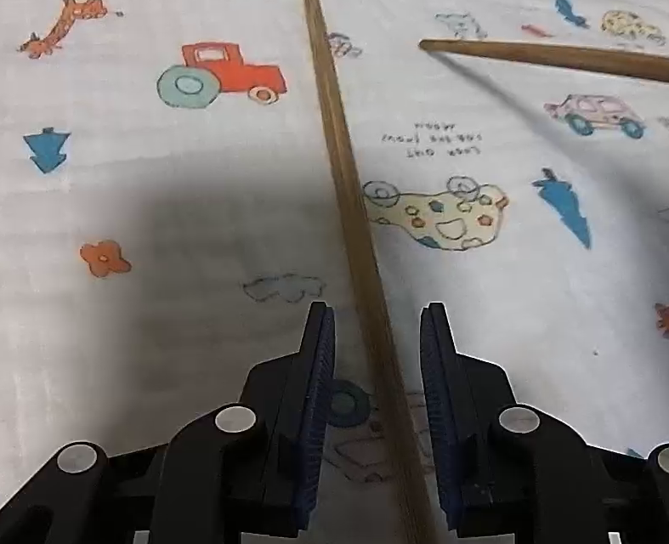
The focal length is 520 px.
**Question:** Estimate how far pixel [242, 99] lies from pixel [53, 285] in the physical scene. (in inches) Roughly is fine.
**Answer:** Approx. 3 inches

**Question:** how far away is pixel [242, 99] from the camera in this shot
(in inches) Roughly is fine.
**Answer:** Approx. 7 inches

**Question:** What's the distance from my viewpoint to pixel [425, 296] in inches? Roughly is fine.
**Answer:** Approx. 6 inches

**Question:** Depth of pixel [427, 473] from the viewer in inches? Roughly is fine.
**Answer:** Approx. 5 inches

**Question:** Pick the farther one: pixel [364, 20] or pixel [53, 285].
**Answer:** Pixel [364, 20]

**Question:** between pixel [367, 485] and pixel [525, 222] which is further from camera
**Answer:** Pixel [525, 222]

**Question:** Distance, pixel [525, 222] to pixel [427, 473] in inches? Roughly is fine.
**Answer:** Approx. 4 inches

